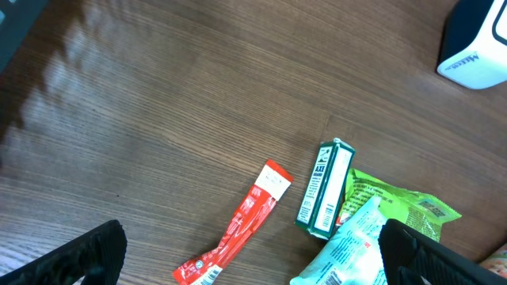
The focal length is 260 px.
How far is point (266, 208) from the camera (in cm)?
25.7
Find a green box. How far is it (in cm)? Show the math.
Position in the image: (319, 210)
Edges: (311, 234), (342, 141)
Apparent size = sqrt((342 - 311)**2 + (234 - 141)**2) = 98 px
Physical size ~ 9.8 cm
Distance = focal length * physical size / apparent size = 260 * 9.8 / 98 = 26.0 cm
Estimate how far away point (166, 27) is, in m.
0.26
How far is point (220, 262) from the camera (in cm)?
23.9
